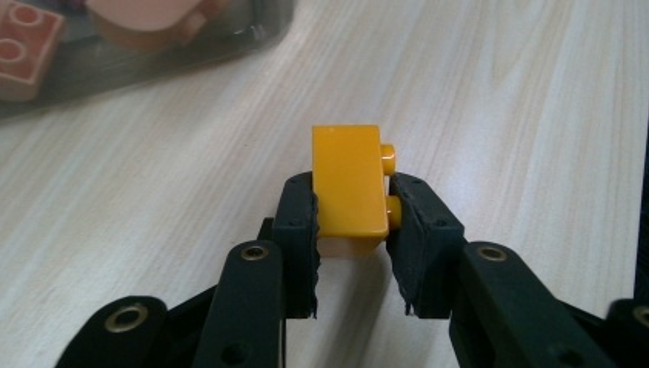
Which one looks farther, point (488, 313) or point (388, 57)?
point (388, 57)

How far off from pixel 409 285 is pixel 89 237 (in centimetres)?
10.9

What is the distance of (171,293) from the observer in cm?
11.0

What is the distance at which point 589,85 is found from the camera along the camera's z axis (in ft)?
0.49

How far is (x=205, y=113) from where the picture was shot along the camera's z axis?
13.6 centimetres

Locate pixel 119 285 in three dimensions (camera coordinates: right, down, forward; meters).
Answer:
(-0.069, 0.034, 0.111)

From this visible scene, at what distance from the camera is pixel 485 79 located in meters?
0.15

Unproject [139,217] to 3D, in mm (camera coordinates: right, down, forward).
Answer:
(-66, 12, 119)

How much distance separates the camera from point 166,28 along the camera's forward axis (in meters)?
0.12

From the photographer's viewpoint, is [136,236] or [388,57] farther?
[388,57]

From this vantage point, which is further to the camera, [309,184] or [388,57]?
[388,57]

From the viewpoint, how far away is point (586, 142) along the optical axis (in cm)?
13.8

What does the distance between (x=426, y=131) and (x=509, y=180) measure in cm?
3.7

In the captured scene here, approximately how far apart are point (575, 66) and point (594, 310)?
107mm

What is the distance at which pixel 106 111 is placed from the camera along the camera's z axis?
134 millimetres

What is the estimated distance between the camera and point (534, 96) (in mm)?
146

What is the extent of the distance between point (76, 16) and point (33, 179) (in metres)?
0.07

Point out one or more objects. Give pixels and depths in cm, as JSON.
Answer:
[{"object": "orange brick", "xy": [348, 188], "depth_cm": 8.9}]
